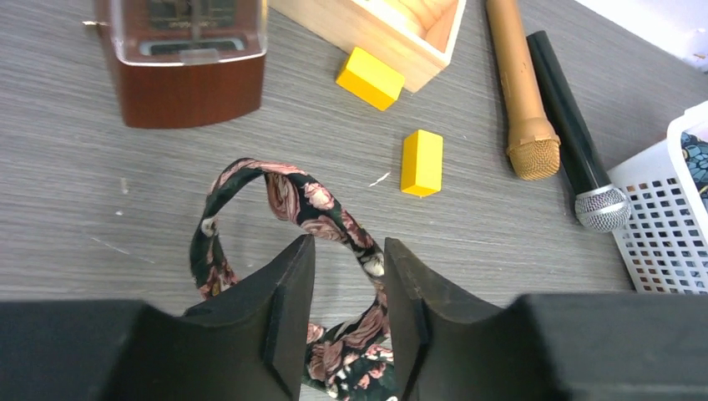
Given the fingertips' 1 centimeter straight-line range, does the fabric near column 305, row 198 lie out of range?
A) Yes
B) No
A)
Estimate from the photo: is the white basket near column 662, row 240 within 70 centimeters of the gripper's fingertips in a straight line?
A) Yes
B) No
A)
